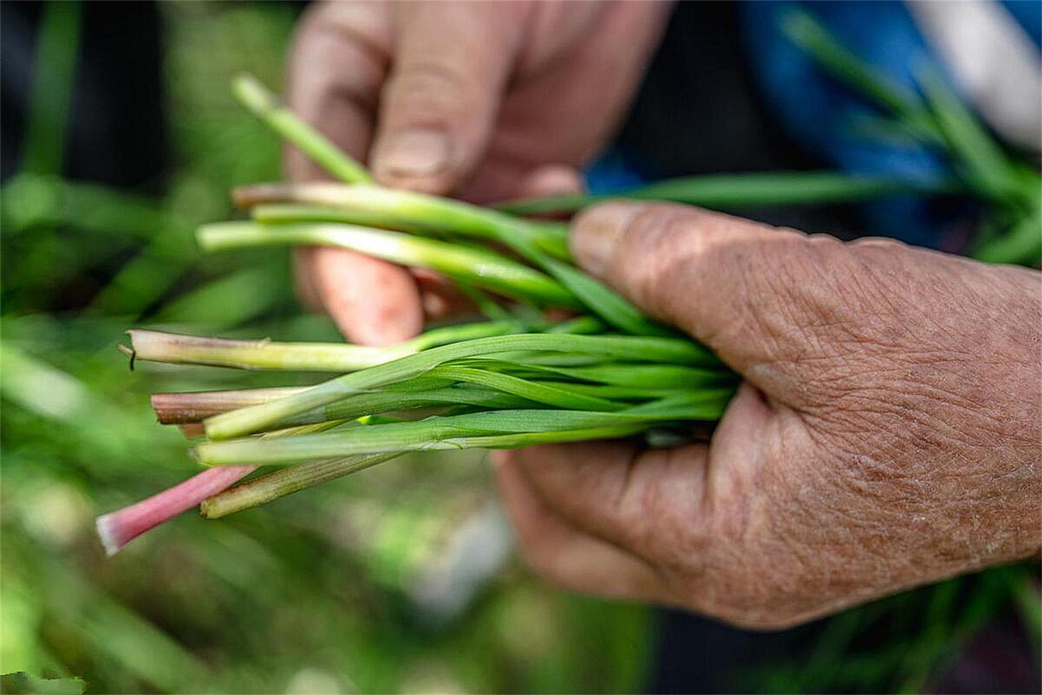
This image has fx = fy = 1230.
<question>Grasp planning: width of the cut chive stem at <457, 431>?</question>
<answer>approximately 7 mm</answer>
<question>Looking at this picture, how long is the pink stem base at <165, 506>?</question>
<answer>approximately 38 mm</answer>
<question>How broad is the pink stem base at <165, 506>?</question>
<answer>approximately 6 mm</answer>
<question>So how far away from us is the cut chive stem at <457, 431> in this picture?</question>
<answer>approximately 283 mm</answer>
